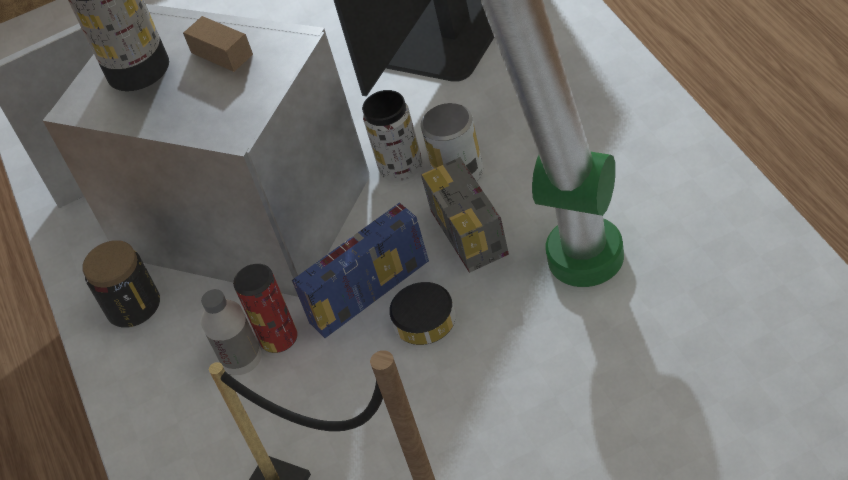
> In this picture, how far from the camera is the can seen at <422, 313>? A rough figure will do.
Relative to the camera, the can seen at <422, 313> sits at a depth of 1.8 meters.
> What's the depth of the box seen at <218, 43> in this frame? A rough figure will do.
In this image, the depth of the box seen at <218, 43> is roughly 1.8 meters.
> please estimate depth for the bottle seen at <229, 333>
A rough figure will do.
The camera is separated from the bottle seen at <229, 333> by 1.8 meters.
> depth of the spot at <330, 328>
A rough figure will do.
By my estimate, the spot at <330, 328> is 1.8 meters from the camera.
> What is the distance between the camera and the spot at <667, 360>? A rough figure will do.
The distance from the camera to the spot at <667, 360> is 1.7 meters.
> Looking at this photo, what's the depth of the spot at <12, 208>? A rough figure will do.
The estimated depth of the spot at <12, 208> from the camera is 3.3 meters.
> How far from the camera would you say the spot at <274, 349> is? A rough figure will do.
The spot at <274, 349> appears at a camera distance of 1.8 meters.
